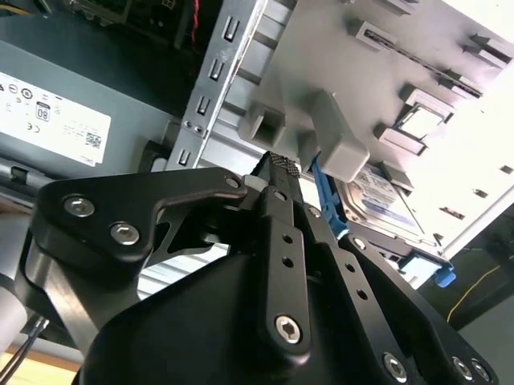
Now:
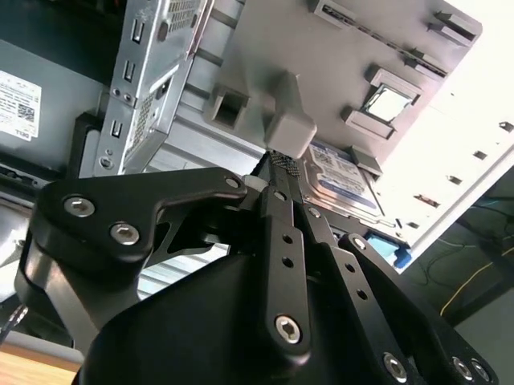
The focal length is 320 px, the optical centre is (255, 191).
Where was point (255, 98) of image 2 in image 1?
[291, 115]
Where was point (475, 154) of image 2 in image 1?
[501, 168]
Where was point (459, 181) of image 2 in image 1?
[485, 195]
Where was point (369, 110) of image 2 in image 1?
[401, 127]
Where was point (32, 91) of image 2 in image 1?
[101, 121]
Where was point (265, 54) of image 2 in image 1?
[303, 73]
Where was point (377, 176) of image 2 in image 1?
[410, 192]
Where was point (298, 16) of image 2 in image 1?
[337, 38]
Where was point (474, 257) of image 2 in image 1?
[481, 260]
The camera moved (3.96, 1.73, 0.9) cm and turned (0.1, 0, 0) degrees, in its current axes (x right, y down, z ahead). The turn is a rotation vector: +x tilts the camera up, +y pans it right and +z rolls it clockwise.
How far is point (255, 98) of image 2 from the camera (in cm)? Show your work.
Match in image 1: (291, 115)
Lens distortion: small
Without the rotation = (291, 115) rotated by (-0.1, 0, 0) degrees = (291, 116)
Disparity in x = 291 - 255 = 36 px
Pixels from centre = 291 - 255 = 36 px
Depth = (focal length * move right - pixels from centre * move ahead) / disparity = (320 * 3.96 - 36 * 0.9) / 36 = (1267.2 - 32.4) / 36 = 1234.8 / 36 = 34.3 cm
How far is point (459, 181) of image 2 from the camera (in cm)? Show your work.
Match in image 1: (485, 195)
Lens distortion: small
Without the rotation = (485, 195) rotated by (-0.1, 0, 0) degrees = (485, 196)
Disparity in x = 485 - 459 = 26 px
Pixels from centre = 485 - 255 = 230 px
Depth = (focal length * move right - pixels from centre * move ahead) / disparity = (320 * 3.96 - 230 * 0.9) / 26 = (1267.2 - 207) / 26 = 1060.2 / 26 = 40.8 cm
